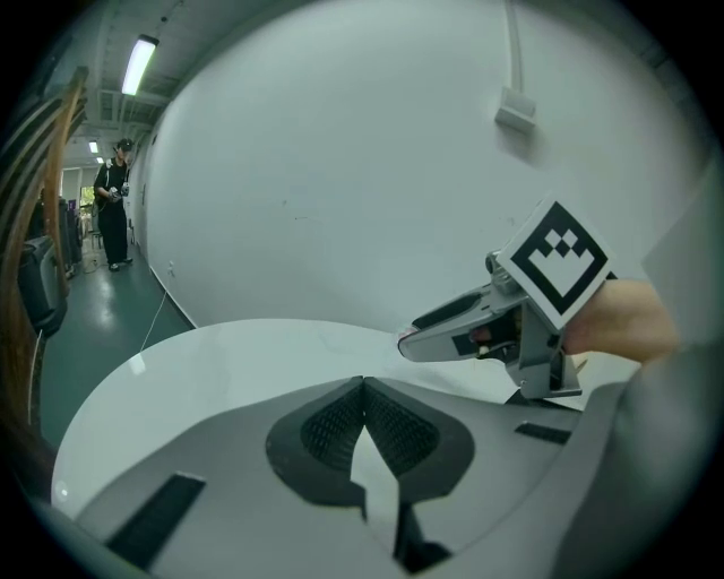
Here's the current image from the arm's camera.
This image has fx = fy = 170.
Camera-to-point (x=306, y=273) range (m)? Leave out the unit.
0.480
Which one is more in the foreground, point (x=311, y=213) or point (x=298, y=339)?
point (x=298, y=339)
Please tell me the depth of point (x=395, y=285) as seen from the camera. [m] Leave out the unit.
0.401
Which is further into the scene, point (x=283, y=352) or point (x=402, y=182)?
point (x=402, y=182)
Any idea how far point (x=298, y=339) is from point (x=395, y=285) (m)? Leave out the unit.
0.246
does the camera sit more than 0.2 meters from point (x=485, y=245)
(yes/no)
yes
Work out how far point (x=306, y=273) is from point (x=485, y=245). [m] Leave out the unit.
0.460
